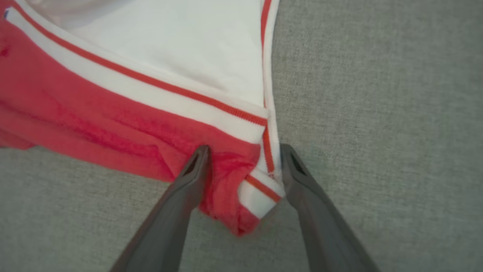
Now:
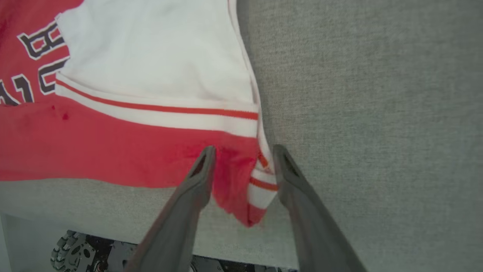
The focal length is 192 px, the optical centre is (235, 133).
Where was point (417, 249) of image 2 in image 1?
out of view
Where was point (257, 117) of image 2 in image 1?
moved
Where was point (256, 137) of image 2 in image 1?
moved
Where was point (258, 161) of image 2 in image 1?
moved
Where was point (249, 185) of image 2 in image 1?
moved
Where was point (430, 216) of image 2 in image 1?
out of view
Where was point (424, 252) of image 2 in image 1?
out of view
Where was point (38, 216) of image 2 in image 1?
out of view
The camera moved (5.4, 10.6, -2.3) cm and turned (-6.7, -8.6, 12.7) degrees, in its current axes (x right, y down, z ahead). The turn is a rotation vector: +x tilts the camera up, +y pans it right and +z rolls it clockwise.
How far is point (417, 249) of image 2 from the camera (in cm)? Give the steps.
In image 1: out of view, so can't triangulate
Depth by eye ~ 10.8 cm
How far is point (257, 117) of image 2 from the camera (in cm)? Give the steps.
In image 1: it moved, so can't triangulate
Depth by eye ~ 10.9 cm
